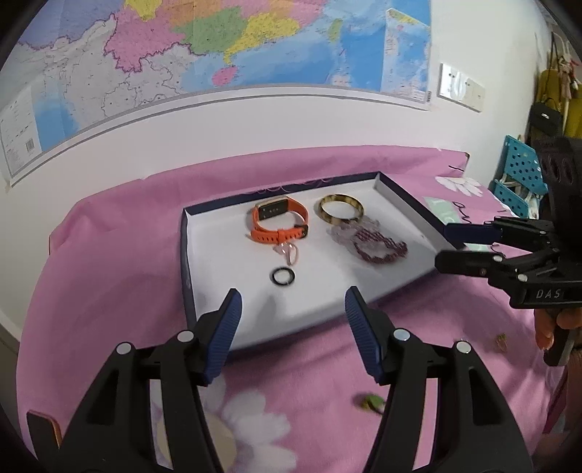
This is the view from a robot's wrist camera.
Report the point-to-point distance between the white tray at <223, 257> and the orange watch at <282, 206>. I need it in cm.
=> Around 9.8 cm, point to point.
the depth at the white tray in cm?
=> Close to 23.4 cm.
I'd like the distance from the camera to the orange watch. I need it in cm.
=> That's 28.0 cm.
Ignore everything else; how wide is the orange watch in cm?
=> roughly 6.8 cm
